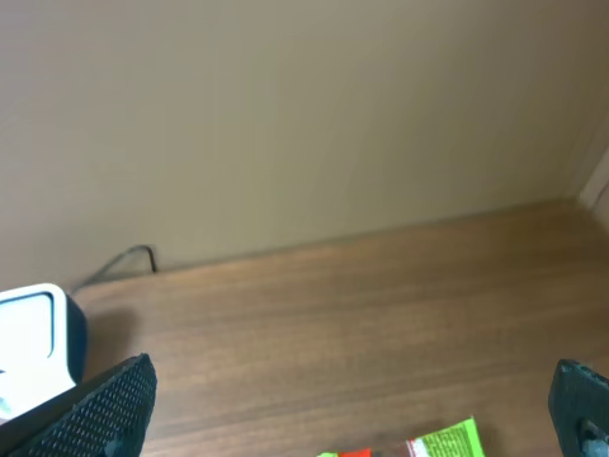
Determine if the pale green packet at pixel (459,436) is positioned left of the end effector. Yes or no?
no
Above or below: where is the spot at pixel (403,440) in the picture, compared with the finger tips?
below
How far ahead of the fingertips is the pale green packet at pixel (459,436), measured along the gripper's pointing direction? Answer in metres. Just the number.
0.22
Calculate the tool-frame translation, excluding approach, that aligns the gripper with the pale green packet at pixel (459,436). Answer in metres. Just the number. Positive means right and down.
[0.11, 0.29]
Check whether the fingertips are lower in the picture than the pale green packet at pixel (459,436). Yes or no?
no
